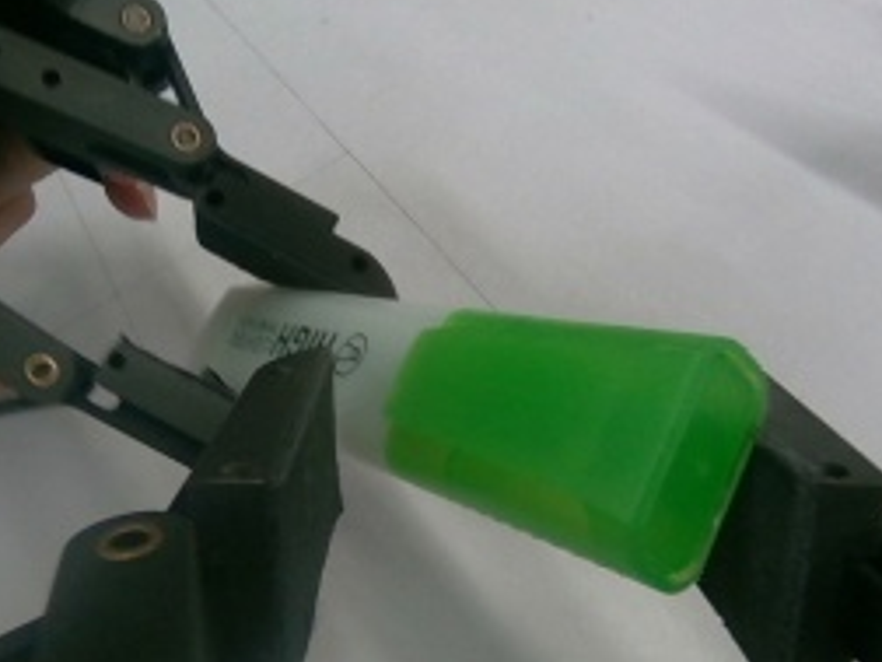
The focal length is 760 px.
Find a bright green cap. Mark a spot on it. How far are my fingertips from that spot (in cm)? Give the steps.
Where the fingertips would meet: pixel (492, 408), depth ≈ 11.2 cm
Bright green cap: pixel (575, 425), depth ≈ 8.0 cm
Ahead = object depth - fingertip depth = 8.0 - 11.2 = -3.2 cm
Right of the fingertips ≈ 0.6 cm
Down from the fingertips ≈ 0.0 cm
Straight-line distance = √(ahead² + right² + down²) = √((-3.2)² + 0.6² + 0.0²) = 3.3 cm
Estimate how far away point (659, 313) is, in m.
0.20
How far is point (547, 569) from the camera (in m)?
0.17
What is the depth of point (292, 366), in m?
0.09
